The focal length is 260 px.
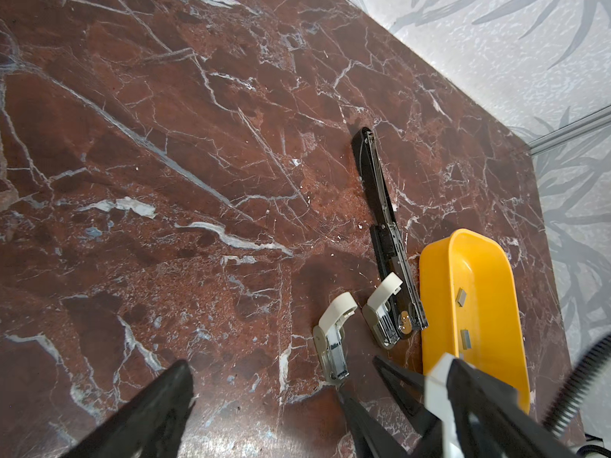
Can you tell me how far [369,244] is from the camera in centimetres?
36.7

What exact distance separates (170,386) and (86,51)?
1.048 feet

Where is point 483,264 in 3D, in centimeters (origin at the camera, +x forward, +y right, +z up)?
(43.6, 31.4, -5.9)

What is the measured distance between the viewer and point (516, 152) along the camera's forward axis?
2.261 ft

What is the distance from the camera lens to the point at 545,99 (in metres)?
0.648

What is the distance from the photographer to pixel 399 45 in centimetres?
52.7

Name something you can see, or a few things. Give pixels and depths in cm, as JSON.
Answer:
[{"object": "long black stapler", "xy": [384, 221], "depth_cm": 35.5}]

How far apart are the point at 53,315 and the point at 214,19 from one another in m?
0.346

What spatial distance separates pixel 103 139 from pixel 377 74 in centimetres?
43.3

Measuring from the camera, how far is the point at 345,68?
430mm

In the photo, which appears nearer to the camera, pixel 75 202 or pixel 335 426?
pixel 75 202

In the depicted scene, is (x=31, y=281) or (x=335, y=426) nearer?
(x=31, y=281)

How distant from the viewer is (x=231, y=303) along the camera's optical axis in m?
0.267

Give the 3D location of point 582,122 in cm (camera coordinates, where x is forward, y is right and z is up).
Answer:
(67.8, 78.0, 28.1)

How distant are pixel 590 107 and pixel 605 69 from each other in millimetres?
120

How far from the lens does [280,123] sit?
13.56 inches

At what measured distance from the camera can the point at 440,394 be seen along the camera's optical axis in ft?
0.539

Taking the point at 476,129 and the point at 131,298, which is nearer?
the point at 131,298
